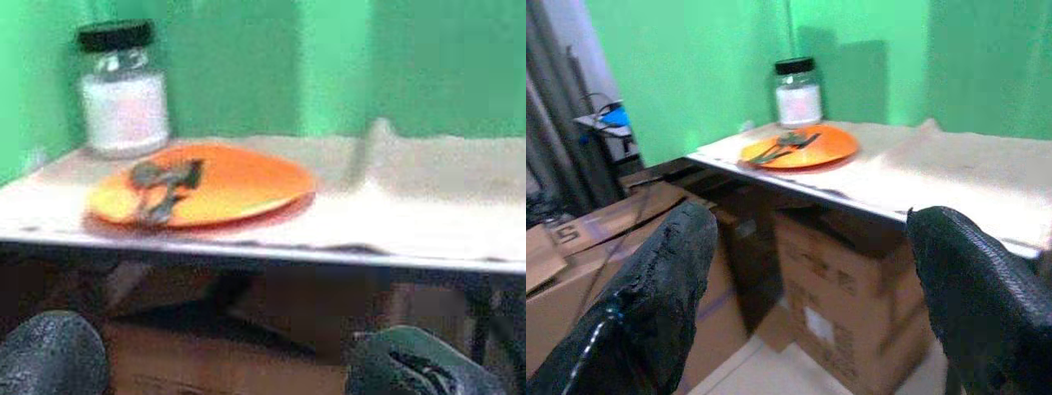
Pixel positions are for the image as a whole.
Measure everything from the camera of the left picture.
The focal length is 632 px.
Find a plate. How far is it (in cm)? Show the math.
Position in the image: (203, 186)
Opposite edges: (90, 191), (314, 179)
Size in the image = √((314 - 90)² + (191 - 179)²) = 224 px
True size ≈ 22.2 cm
Depth = focal length · true size / size in the image = 632 · 22.2 / 224 = 62.6 cm
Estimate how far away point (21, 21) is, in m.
0.700
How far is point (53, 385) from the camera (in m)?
0.077
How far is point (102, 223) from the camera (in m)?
0.589
